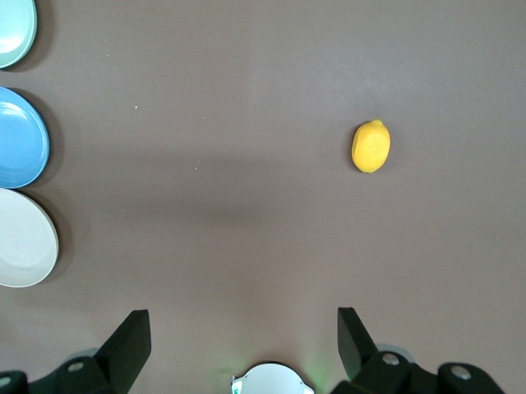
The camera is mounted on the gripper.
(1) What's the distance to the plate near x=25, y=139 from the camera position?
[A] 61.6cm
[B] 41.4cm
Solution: [A]
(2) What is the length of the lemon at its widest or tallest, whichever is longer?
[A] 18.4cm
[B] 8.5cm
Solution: [B]
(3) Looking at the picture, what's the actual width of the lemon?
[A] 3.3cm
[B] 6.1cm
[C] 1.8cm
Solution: [B]
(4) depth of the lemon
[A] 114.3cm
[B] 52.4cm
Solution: [B]
